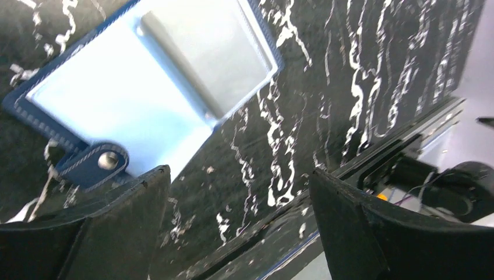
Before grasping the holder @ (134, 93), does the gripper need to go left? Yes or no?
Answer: yes
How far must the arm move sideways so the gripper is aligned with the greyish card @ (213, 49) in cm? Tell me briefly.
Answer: Probably 1.7 centimetres to the left.
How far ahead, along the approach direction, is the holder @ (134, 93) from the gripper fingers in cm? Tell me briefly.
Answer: Approx. 3.6 centimetres.
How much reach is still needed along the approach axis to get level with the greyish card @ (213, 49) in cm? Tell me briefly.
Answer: 7.3 centimetres along the approach axis.
